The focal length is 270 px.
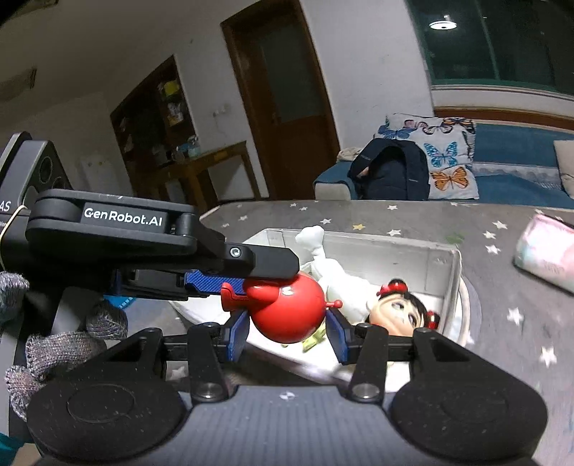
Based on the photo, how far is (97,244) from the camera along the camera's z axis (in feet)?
0.291

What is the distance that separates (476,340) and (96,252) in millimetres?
312

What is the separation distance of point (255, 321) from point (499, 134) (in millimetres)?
1840

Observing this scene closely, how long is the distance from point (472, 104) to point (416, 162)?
3.977ft

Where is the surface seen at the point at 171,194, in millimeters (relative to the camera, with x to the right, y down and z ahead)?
(-1845, -867, 3919)

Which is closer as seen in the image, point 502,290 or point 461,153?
point 502,290

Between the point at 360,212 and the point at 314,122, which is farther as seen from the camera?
the point at 314,122

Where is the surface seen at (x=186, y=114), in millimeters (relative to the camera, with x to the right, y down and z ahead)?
(-1169, -1571, 2673)

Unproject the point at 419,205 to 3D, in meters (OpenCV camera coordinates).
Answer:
(0.278, -0.091, 0.506)

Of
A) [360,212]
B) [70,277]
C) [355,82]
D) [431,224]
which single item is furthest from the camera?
[355,82]

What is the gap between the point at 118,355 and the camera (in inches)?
2.63

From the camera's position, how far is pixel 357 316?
251mm

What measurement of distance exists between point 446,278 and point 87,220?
311 mm

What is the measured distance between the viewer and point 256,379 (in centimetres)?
24.6

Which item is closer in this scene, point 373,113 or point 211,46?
point 373,113

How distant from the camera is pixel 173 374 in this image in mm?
282

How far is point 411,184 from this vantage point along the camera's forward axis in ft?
3.726

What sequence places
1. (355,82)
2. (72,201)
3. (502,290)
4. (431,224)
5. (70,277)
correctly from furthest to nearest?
1. (355,82)
2. (431,224)
3. (502,290)
4. (70,277)
5. (72,201)

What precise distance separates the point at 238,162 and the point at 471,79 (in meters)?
2.432

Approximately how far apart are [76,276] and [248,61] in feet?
8.649

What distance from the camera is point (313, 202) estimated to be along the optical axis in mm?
669

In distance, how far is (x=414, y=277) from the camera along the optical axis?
0.938ft

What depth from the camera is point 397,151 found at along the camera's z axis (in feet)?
3.738
